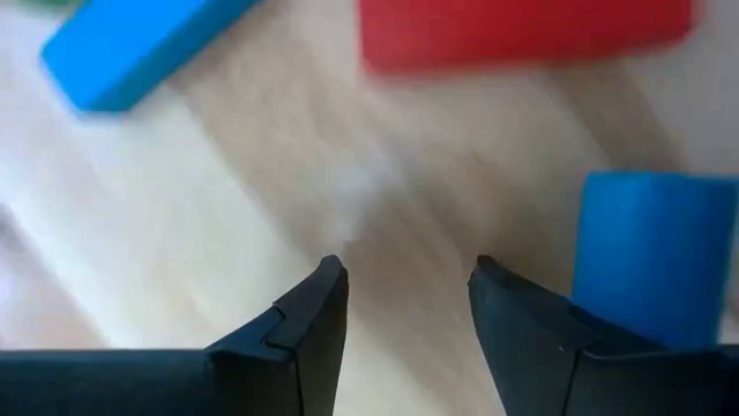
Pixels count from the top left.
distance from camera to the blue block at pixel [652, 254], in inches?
Looks like 3.0 inches.
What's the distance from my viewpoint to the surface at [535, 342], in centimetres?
6.9 centimetres, roughly.
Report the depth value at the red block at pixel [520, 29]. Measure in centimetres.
Around 9.1 centimetres.
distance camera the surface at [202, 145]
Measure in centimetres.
Somewhere near 12.4 centimetres.
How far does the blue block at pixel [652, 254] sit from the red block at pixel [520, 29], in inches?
approx 2.3 inches
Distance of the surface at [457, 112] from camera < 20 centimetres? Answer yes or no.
Yes
